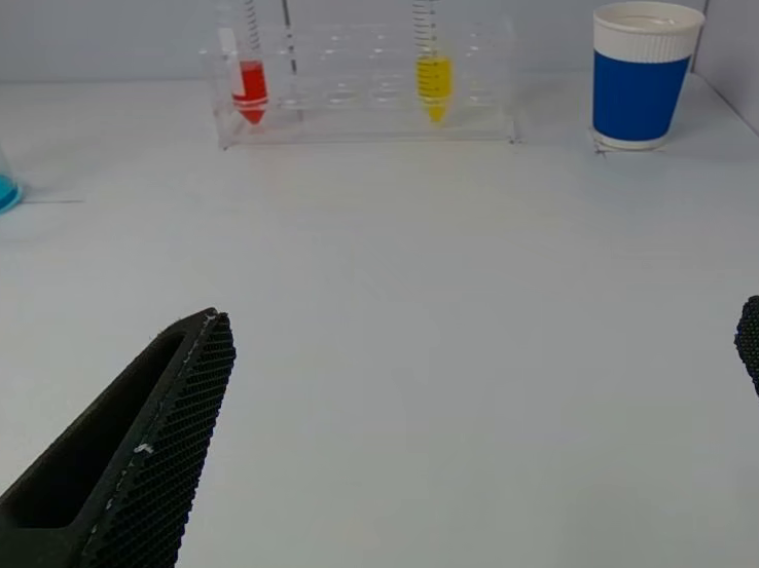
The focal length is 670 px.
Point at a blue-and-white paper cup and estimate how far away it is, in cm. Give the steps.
Pixel: (646, 31)
Edge pixels: (595, 75), (685, 76)
Size in the image = √((685 - 595)² + (76 - 75)²) = 90 px
True size ≈ 6.3 cm
Distance from the camera = focal length · true size / size in the image = 670 · 6.3 / 90 = 46.9 cm
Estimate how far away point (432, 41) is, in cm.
50.6
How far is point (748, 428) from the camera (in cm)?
28.8
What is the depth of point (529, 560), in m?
0.24
